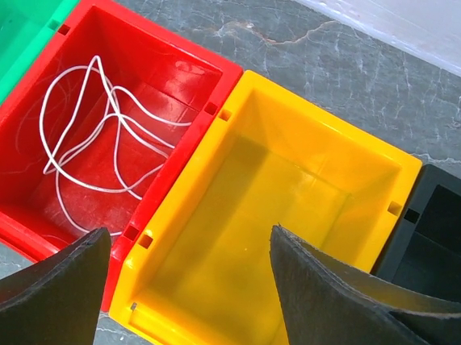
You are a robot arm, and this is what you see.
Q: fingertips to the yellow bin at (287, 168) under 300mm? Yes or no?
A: yes
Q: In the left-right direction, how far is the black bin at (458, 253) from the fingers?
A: Estimate: 20.3cm to the right.
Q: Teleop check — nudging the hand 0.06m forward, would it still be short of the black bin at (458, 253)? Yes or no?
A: no
